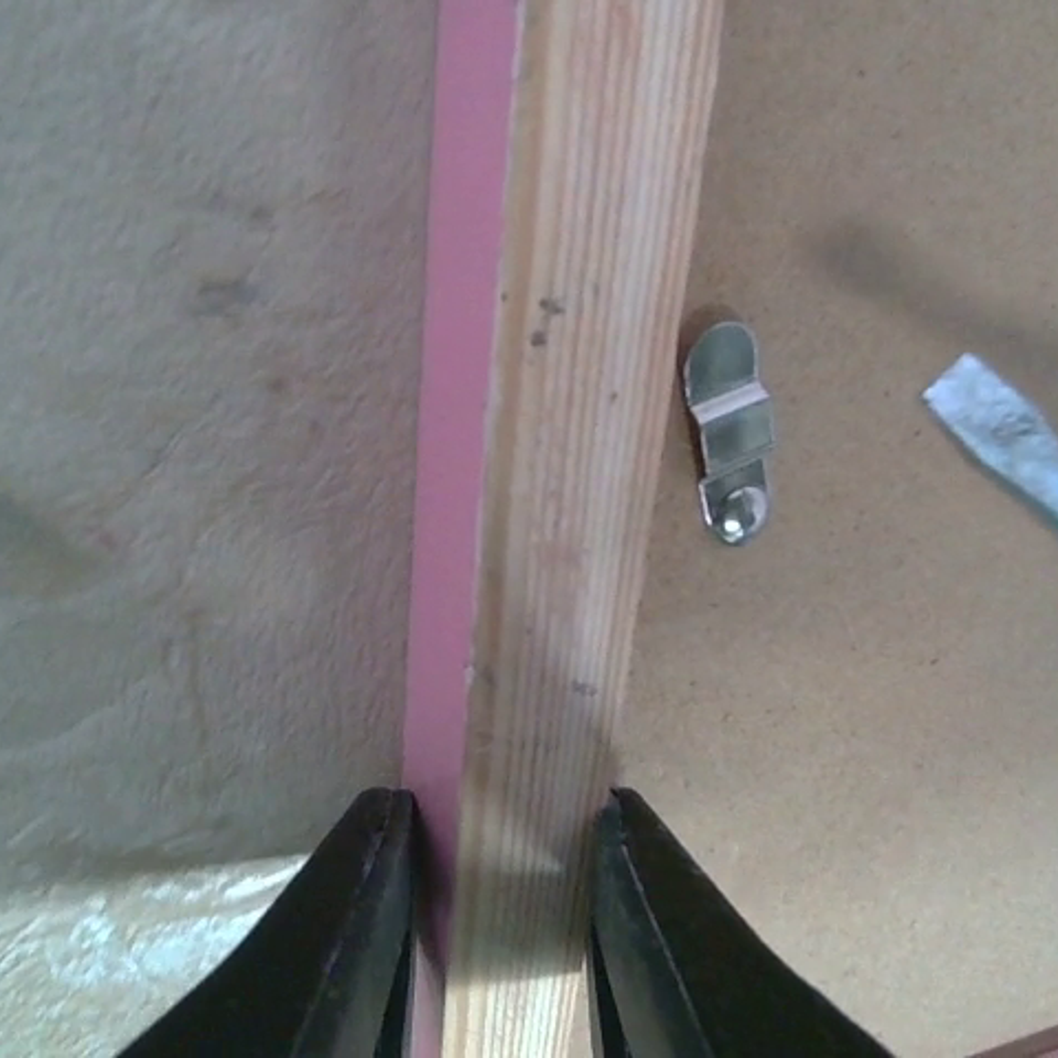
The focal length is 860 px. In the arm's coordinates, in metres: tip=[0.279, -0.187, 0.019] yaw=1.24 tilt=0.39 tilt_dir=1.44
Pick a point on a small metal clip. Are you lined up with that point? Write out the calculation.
Small metal clip: at (730, 406)
Where the gripper would land: (502, 836)
Error right in the picture ~ 0.029 m
Error up in the picture ~ 0.045 m
Picture right, in the arm's axes = (cos(yaw), sin(yaw)) = (cos(1.24), sin(1.24)) = (0.325, 0.946)
Picture up, in the arm's axes = (-sin(yaw), cos(yaw)) = (-0.946, 0.325)
Move = error right * picture right + error up * picture up = 0.029 * (0.325, 0.946) + 0.045 * (-0.946, 0.325) = (-0.033, 0.042) m
New position = tip + move = (0.279, -0.187) + (-0.033, 0.042) = (0.246, -0.145) m
Length of the move = sqrt((-0.033)**2 + 0.042**2) = 0.053 m
Lined up (within 0.02 m)? 0.053 >= 0.02, so no
